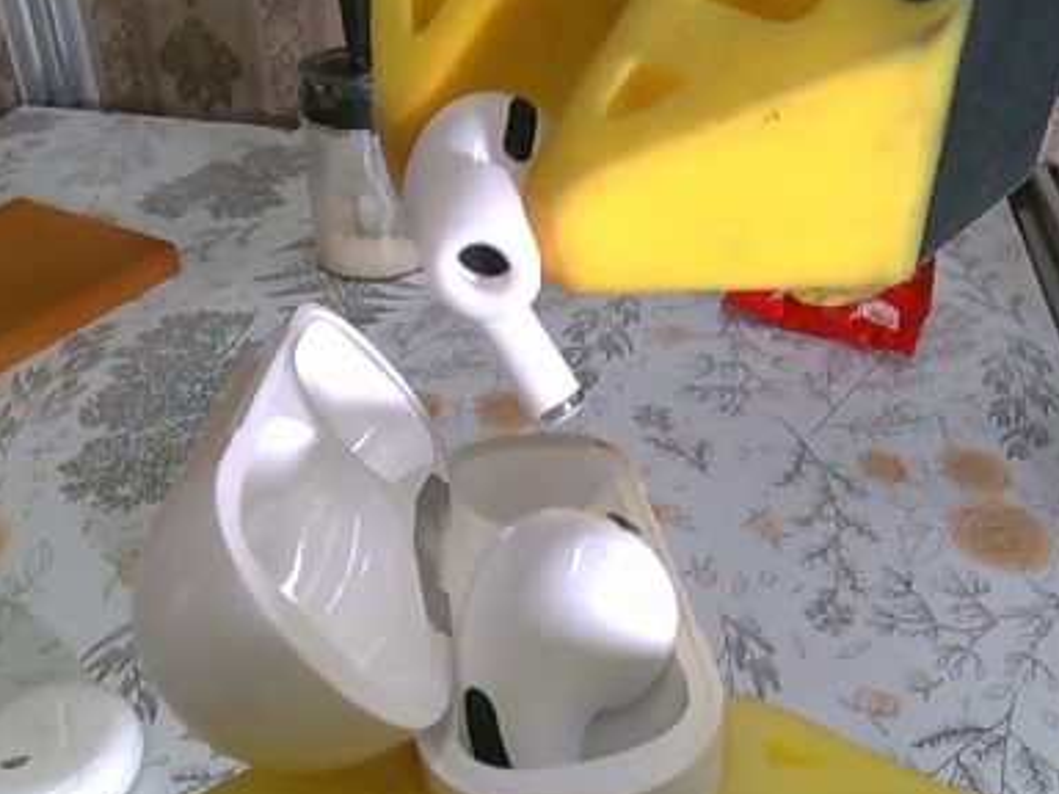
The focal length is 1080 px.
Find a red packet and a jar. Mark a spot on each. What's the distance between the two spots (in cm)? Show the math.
Red packet: pixel (889, 318), depth ≈ 52.3 cm
Jar: pixel (357, 213), depth ≈ 56.6 cm
Offset across the image ≈ 27.4 cm
Depth offset = 56.6 - 52.3 = 4.3 cm
Total distance = √(offset across the image² + depth offset²) = √(27.4² + 4.3²) = 27.7 cm
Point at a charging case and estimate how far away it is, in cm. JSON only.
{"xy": [321, 536], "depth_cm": 7.0}
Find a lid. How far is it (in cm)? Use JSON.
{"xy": [290, 605], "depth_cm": 6.1}
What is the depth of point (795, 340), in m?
0.536
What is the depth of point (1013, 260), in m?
0.617
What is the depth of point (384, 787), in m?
0.073
